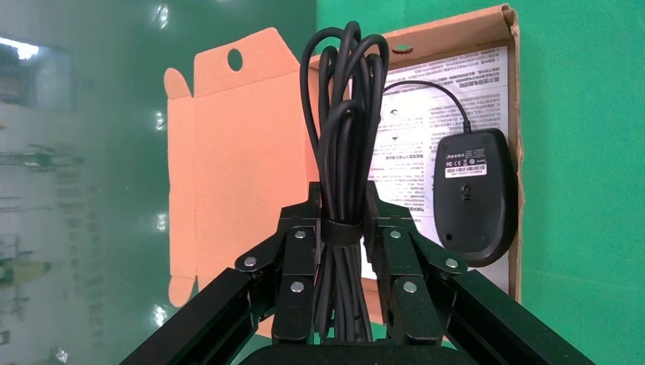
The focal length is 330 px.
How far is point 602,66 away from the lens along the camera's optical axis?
21.8cm

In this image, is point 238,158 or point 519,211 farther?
point 238,158

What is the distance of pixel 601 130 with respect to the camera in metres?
0.220

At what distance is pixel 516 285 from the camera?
0.240m

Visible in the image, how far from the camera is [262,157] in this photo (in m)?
0.352

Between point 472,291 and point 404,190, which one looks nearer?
point 472,291

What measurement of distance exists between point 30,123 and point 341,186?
0.733 metres

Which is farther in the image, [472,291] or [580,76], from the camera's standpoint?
[580,76]

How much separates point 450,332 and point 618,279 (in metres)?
0.195

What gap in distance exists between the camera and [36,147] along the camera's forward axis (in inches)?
24.35

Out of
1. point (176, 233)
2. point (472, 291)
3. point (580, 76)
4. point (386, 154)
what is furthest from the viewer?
point (176, 233)

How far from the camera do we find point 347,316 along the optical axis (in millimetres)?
150

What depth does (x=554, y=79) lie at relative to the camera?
23.3 centimetres

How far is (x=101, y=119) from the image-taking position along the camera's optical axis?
0.570 metres

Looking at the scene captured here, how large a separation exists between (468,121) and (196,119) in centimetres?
31.5

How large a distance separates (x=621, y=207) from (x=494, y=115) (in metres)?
0.101

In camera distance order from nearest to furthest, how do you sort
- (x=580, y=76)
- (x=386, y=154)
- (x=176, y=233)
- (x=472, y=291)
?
(x=472, y=291), (x=580, y=76), (x=386, y=154), (x=176, y=233)

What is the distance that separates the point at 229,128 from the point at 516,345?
35.2cm

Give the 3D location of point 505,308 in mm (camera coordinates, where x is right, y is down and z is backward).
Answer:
(49, 33, -89)

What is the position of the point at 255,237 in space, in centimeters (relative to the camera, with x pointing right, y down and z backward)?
(-7.5, 5.6, -36.3)

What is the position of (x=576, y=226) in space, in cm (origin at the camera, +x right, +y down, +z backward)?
(17.8, 2.8, -23.0)

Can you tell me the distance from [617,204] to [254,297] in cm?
24.6

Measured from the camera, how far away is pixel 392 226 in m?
0.128
